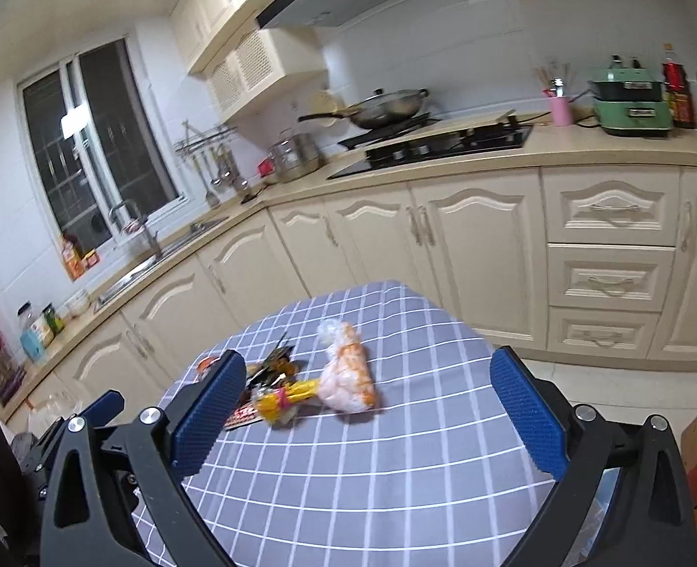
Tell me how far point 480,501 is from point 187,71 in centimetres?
231.1

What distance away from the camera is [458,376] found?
29.8cm

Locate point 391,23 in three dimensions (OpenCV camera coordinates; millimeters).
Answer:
(177, -1191, 1014)

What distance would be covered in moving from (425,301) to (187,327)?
1.128 metres

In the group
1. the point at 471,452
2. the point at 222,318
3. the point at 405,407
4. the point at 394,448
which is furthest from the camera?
the point at 222,318

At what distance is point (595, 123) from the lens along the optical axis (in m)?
0.666

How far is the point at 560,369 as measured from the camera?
909 mm

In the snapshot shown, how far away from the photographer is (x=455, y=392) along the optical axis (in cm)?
28.3

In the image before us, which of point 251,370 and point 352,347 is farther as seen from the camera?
point 251,370

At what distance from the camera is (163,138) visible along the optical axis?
58.80 inches

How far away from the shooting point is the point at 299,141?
157.9 cm

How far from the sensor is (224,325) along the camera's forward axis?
4.351ft

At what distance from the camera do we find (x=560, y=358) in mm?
903

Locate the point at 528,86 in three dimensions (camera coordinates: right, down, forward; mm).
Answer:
(707, -776, 867)

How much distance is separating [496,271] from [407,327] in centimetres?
62.5

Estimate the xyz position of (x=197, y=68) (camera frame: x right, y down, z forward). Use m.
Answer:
(-1.020, -1.360, 1.435)

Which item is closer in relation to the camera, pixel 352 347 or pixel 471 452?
pixel 471 452

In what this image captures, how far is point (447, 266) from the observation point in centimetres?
99.0

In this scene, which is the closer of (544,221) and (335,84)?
(544,221)

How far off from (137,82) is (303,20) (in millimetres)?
1191

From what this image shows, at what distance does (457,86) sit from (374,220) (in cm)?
72.8

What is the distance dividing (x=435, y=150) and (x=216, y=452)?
1.004 metres

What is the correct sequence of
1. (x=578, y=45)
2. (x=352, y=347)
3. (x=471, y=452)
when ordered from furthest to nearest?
(x=578, y=45) → (x=352, y=347) → (x=471, y=452)
